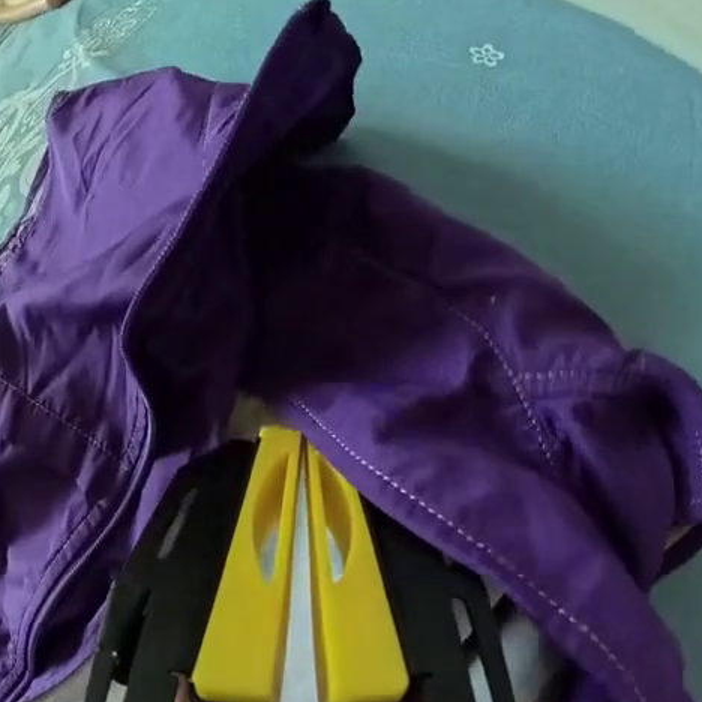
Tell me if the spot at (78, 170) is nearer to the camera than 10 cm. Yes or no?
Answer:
No
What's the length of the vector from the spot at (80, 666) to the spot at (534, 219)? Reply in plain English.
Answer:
approx 31.2 cm
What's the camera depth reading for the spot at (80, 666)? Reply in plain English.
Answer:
Estimated at 13.5 cm.
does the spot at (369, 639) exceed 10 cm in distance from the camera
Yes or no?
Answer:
No
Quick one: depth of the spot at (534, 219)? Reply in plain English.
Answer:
Its depth is about 19.7 cm.
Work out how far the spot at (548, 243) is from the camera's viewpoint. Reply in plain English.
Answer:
About 19.3 cm.
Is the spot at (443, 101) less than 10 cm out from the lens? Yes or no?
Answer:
No
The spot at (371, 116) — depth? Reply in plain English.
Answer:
22.8 cm or so.
